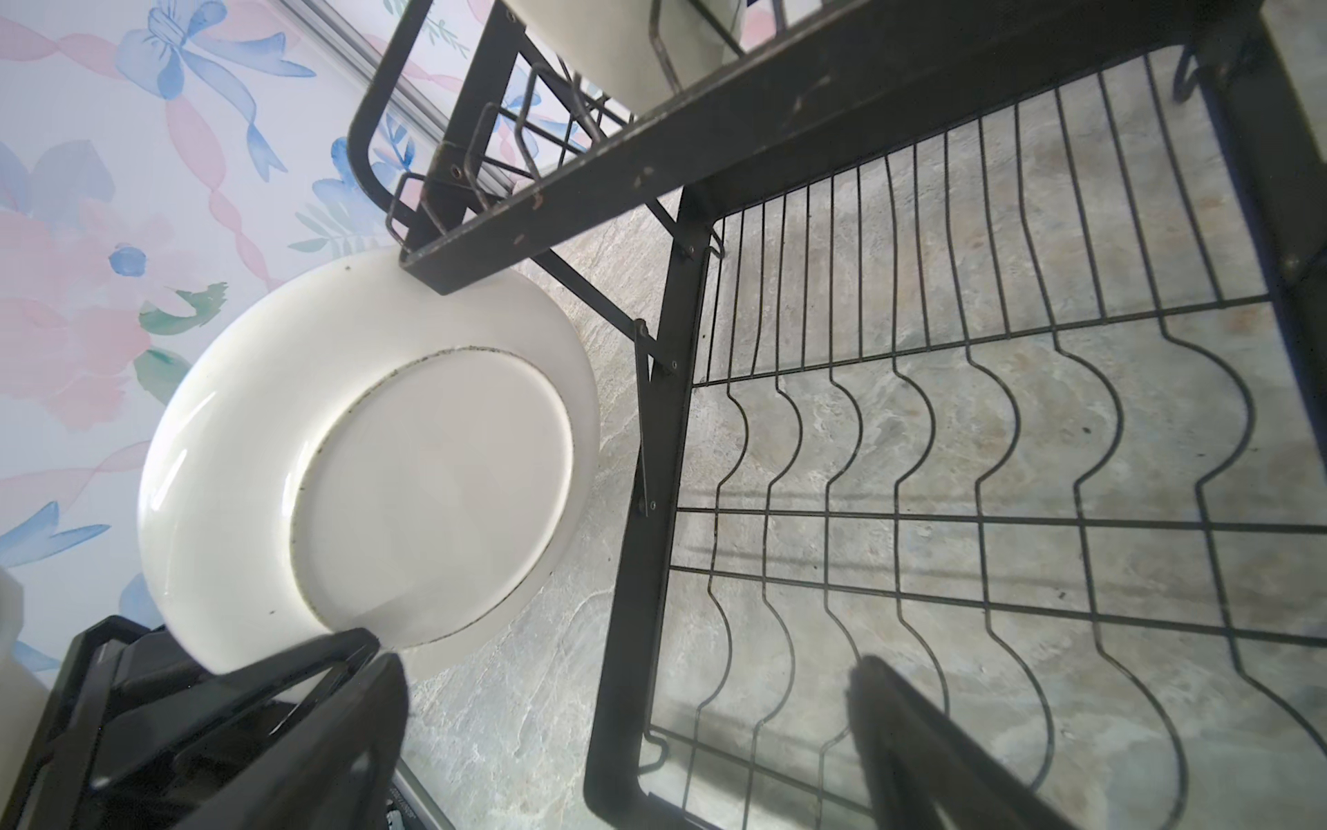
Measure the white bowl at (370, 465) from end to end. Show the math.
Real size ~ 14.2 cm
Edges: (363, 626), (375, 251)
Size in the image = sqrt((375 - 363)**2 + (626 - 251)**2) = 375 px
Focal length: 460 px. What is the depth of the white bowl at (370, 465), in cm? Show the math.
Depth = focal length * real size / size in the image = 460 * 14.2 / 375 = 17.4 cm
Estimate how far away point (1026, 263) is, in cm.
26.2
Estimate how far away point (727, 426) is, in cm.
34.8
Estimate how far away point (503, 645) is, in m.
0.420
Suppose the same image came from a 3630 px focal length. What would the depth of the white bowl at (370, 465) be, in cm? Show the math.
Depth = focal length * real size / size in the image = 3630 * 14.2 / 375 = 137.5 cm
